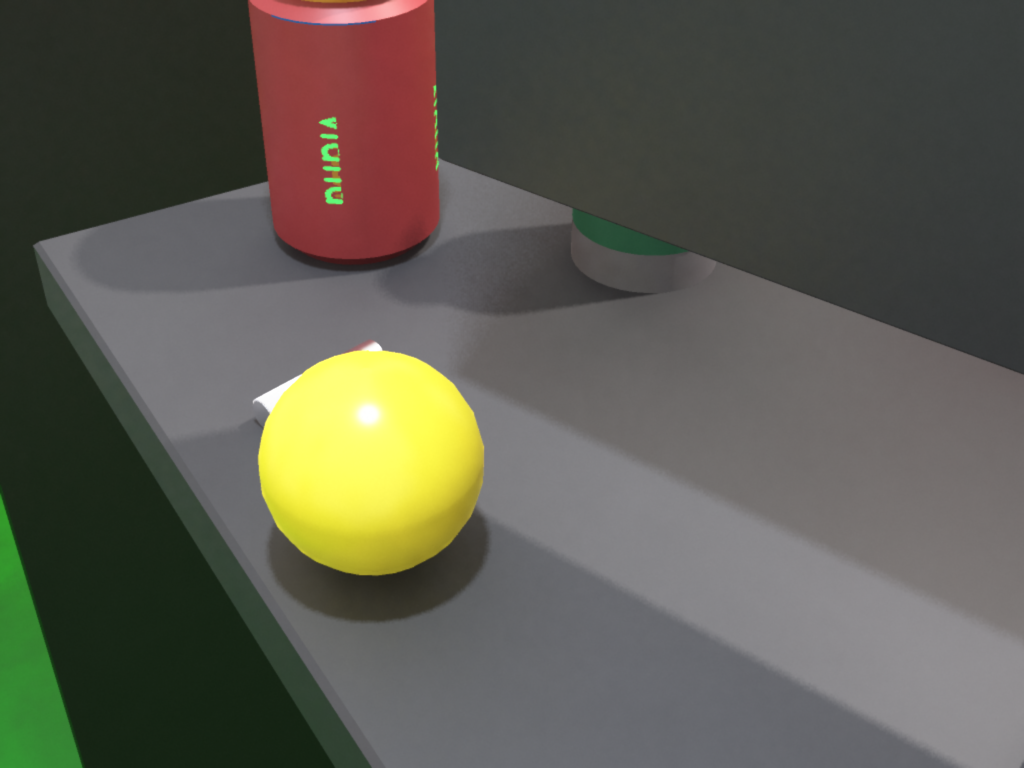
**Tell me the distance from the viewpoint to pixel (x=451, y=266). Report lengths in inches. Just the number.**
18.1

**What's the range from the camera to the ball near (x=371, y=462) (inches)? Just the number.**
11.8

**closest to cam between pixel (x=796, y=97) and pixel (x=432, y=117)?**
pixel (x=796, y=97)

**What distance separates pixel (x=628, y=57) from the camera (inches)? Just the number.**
11.6

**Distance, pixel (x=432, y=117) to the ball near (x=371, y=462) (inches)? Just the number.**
7.1

